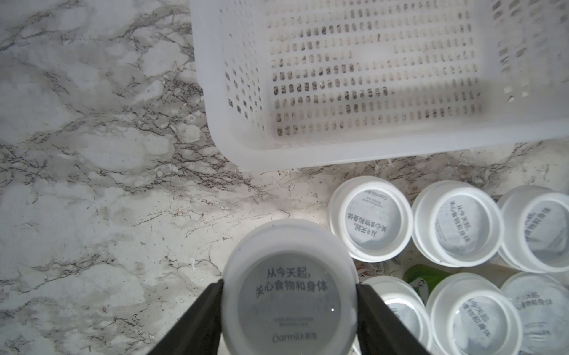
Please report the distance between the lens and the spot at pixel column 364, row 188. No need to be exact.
17 centimeters.
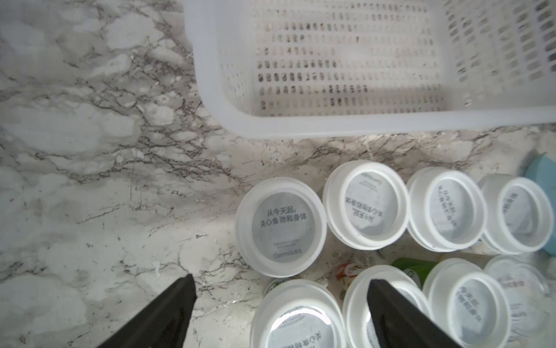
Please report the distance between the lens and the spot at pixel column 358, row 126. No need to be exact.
13 centimeters.
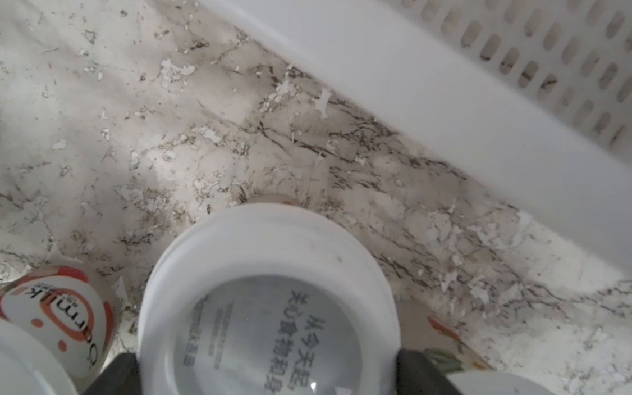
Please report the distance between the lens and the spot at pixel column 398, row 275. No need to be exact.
18 centimeters.
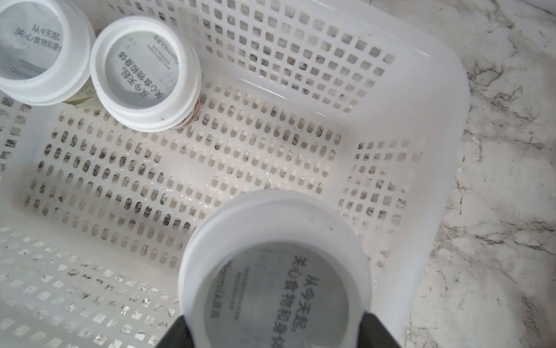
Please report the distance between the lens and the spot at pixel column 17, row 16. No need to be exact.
18 centimeters.
